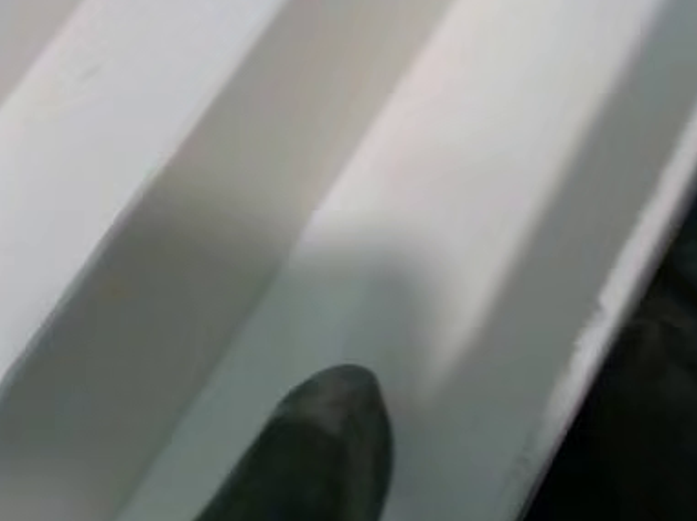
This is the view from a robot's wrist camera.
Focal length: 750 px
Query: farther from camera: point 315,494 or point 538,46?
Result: point 538,46
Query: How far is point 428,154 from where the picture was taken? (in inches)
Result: 4.9
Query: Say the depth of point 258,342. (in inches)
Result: 4.9
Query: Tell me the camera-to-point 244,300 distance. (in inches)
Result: 5.0
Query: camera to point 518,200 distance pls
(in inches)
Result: 4.6
